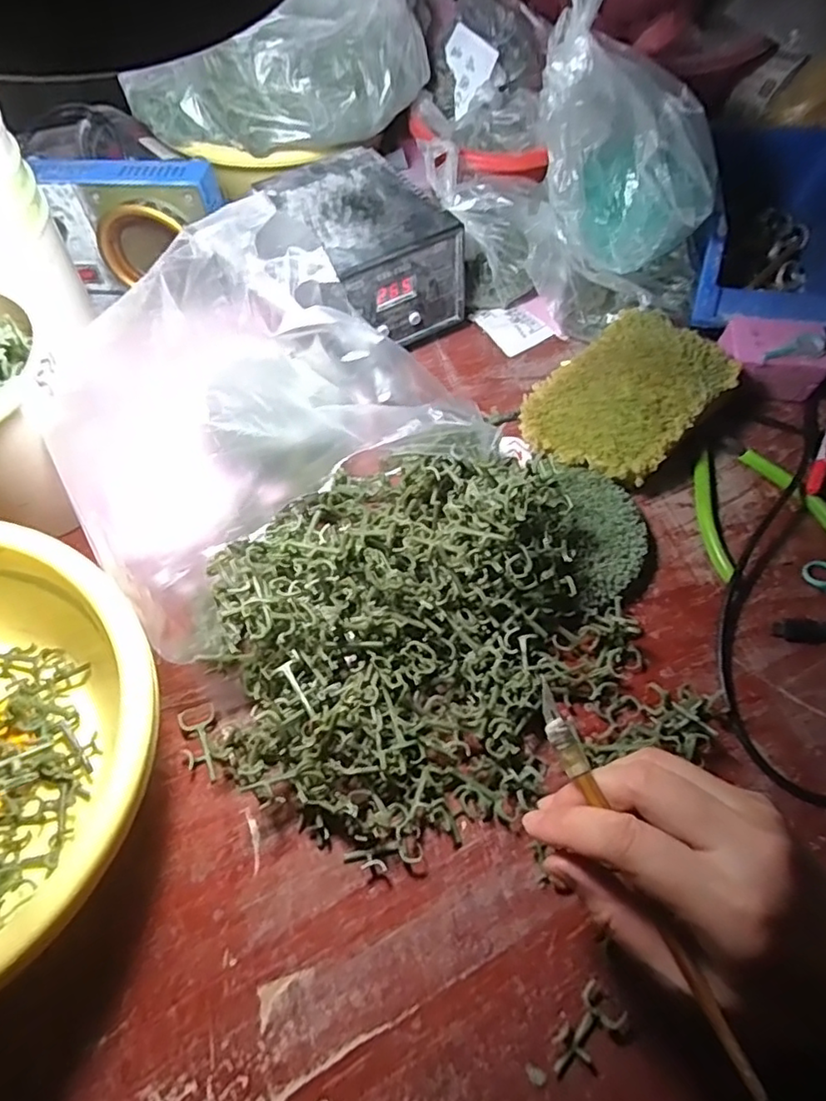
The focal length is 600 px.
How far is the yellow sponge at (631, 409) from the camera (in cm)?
41.9
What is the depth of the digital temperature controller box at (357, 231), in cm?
46.5
